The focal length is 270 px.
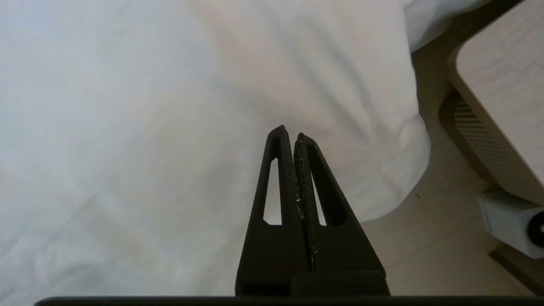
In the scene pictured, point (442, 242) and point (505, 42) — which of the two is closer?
point (505, 42)

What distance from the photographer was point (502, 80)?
0.660 feet

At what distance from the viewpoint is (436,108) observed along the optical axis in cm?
67.9

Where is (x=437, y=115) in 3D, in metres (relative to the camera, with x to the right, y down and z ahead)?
(0.412, -0.095, 0.682)

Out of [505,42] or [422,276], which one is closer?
[505,42]

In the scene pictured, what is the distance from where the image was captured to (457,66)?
0.679 feet

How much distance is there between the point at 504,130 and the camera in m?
0.207

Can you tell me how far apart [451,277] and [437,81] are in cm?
52.7

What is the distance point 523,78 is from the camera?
7.79 inches

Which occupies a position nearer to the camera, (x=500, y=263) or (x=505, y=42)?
(x=505, y=42)

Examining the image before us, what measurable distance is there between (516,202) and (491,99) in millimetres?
558

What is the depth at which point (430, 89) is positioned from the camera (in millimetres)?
673

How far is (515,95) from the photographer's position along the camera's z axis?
7.90 inches

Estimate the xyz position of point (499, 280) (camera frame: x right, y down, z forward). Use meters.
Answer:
(0.602, 0.339, 0.722)

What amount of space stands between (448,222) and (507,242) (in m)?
0.123

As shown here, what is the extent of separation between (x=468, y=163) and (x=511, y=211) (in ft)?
0.471

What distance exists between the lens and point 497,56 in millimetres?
199
